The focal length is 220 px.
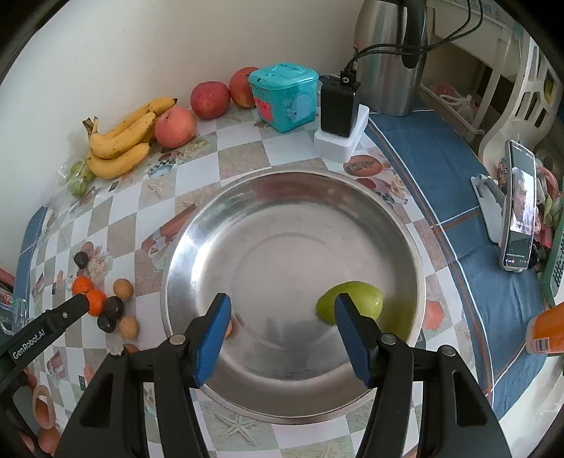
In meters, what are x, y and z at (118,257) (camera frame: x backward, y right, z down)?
(-0.237, -0.225, 0.021)

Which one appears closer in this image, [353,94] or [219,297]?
[219,297]

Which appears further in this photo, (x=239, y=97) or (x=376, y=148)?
(x=239, y=97)

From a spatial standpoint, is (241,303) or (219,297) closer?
(219,297)

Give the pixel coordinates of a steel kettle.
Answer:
(386, 58)

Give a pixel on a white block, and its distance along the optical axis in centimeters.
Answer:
[336, 145], 23.6 centimeters

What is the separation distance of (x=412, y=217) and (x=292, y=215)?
0.452 feet

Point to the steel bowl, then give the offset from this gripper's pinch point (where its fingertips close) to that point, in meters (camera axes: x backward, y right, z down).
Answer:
(197, 240), offset (-0.080, -0.086, -0.039)

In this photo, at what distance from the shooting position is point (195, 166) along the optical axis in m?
0.28

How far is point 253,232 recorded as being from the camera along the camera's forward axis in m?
0.23

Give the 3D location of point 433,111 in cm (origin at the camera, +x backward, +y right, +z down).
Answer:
(-30.0, 31.2, -26.8)

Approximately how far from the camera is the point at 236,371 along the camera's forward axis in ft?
0.55

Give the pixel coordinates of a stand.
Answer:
(489, 212)

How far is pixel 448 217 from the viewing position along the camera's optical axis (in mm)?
207

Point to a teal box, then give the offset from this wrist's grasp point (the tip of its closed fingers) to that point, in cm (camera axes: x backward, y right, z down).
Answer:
(282,95), offset (-10.1, 0.0, -22.5)

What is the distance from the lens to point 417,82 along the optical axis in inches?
9.38

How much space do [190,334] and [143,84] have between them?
47.9cm

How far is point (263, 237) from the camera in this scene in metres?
0.22

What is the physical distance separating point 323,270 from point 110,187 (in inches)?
15.35

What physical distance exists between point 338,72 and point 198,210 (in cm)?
44.2

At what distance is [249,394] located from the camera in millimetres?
146

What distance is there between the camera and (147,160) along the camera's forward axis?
1.034 ft
